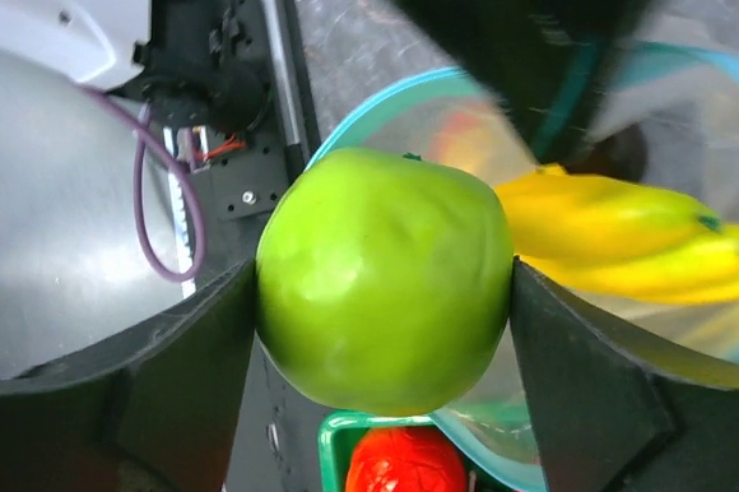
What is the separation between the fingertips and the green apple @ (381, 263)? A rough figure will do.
3 cm

